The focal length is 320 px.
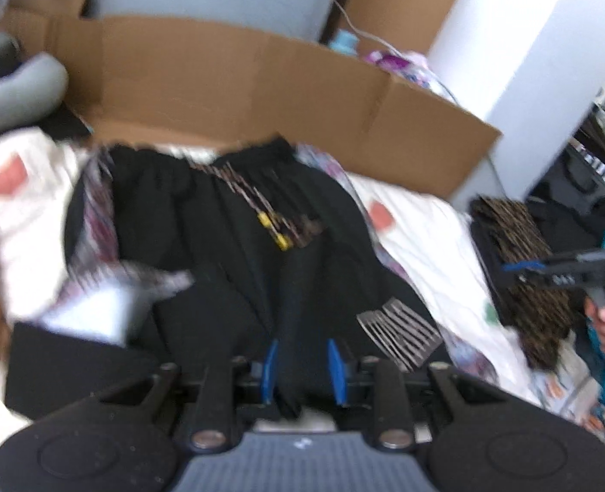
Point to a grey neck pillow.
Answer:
(9,91)

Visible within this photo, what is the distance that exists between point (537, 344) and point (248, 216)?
0.497m

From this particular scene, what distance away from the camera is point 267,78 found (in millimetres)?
461

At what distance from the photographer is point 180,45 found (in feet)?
1.367

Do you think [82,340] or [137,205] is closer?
[82,340]

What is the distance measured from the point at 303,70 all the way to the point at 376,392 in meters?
0.488

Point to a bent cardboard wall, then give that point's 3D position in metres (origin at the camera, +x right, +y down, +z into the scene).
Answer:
(263, 78), at (-0.063, -0.273, 0.461)

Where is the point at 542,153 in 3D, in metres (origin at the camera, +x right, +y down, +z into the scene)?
(0.505, -0.207, 0.507)

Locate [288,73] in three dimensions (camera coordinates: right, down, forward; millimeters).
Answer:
(-22, -277, 452)

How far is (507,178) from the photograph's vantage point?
0.563 m

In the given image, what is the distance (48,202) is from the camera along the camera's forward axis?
324 millimetres

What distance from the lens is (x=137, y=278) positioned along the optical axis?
24.6 centimetres

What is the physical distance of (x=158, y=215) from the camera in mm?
349

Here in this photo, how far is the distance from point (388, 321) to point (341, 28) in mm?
663

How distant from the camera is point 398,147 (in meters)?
0.517

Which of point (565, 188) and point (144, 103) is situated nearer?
point (144, 103)

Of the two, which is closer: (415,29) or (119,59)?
(119,59)

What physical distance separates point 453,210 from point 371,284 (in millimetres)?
328

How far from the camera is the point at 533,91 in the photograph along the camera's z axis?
41.1cm
